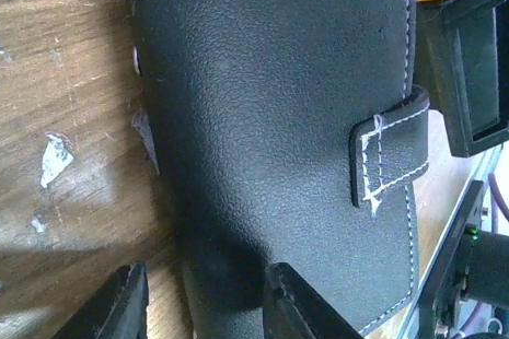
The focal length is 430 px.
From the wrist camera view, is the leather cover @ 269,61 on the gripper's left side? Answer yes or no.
no
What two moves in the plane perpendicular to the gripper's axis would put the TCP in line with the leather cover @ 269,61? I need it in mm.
right by 13 mm, up by 48 mm
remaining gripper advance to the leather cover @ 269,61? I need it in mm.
around 13 mm
